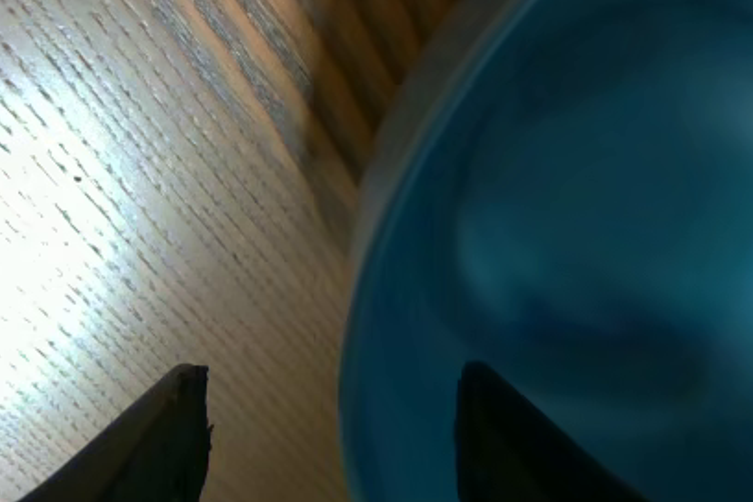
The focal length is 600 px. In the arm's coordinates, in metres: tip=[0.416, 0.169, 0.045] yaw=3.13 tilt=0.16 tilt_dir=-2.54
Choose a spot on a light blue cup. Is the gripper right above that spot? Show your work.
Light blue cup: pixel (632, 233)
Spot straight below the gripper: (285, 240)
Offset right in the picture ≈ 0.088 m
Offset up in the picture ≈ -0.001 m
Picture right, in the arm's axes = (cos(yaw), sin(yaw)) = (cos(3.13), sin(3.13)) = (-1.000, 0.012)
Picture up, in the arm's axes = (-sin(yaw), cos(yaw)) = (-0.012, -1.000)
Move = offset right × picture right + offset up × picture up = 0.088 × (-1.000, 0.012) + (-0.001) × (-0.012, -1.000) = (-0.088, 0.002) m
Target = tip + move = (0.416, 0.169) + (-0.088, 0.002) = (0.328, 0.171) m
Distance to move = √((-0.088)² + 0.002²) = 0.088 m
Lined up (within 0.02 m)? 0.088 ≥ 0.02, so no
